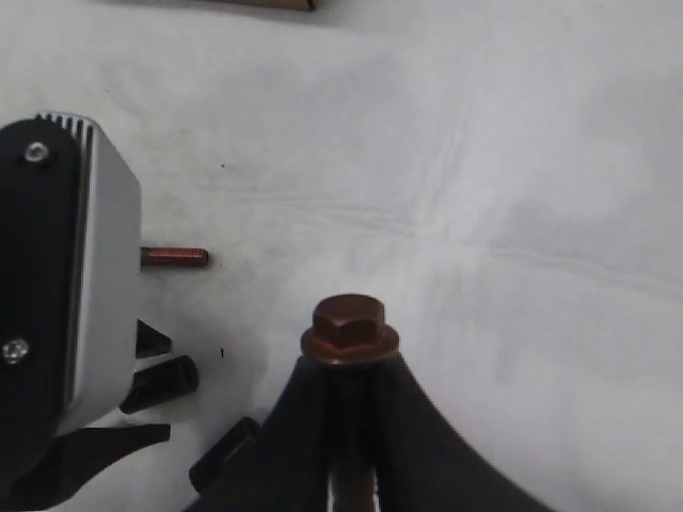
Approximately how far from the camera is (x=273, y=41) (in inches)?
10.68

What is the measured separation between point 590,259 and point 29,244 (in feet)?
0.696

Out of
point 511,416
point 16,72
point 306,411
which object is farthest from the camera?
point 16,72

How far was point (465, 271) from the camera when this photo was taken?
0.787ft

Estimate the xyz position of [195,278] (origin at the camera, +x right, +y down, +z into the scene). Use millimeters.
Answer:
(-74, 23, 259)

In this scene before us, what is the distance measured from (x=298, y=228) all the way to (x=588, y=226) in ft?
0.435

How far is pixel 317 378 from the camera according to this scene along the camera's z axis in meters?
0.101

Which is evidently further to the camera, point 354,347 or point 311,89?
point 311,89

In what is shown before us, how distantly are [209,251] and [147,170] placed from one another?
55 mm

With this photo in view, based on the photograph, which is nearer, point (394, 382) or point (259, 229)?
point (394, 382)

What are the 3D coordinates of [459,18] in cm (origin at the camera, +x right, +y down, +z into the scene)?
(5.5, -10.5, 25.8)

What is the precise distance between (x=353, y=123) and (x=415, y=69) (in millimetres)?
40

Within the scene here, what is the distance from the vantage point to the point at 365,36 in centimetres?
26.4

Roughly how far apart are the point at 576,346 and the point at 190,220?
0.623 feet

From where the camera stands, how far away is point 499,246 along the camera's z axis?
0.239 meters

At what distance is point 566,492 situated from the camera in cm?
22.1

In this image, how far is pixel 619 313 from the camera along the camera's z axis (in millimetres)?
227

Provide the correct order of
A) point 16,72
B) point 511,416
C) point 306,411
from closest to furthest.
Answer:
1. point 306,411
2. point 511,416
3. point 16,72

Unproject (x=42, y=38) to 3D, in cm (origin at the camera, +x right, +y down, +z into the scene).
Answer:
(-16.9, -10.8, 29.4)

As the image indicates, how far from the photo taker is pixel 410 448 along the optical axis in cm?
7.9

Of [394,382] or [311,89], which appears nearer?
[394,382]

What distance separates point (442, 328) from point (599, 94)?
0.129 metres

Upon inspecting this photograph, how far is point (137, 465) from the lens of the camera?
0.820 feet
